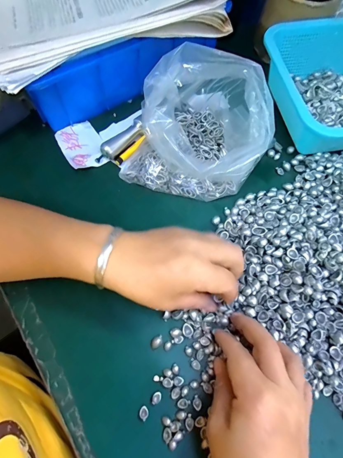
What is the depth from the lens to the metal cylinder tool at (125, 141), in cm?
36.3
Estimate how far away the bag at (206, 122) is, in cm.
32.7
